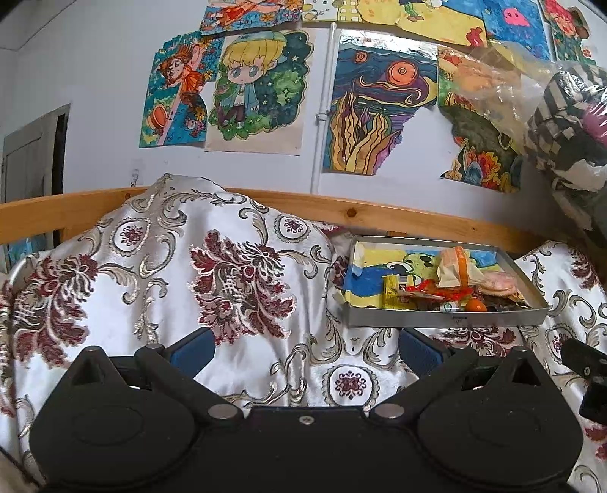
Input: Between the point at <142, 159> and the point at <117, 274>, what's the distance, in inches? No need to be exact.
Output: 23
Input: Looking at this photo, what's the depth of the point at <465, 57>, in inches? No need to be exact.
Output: 20
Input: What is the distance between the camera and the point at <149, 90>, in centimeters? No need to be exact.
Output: 66
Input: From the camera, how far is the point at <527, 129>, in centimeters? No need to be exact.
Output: 39
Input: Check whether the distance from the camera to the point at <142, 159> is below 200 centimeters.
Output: Yes
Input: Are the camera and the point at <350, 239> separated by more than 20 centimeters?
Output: Yes
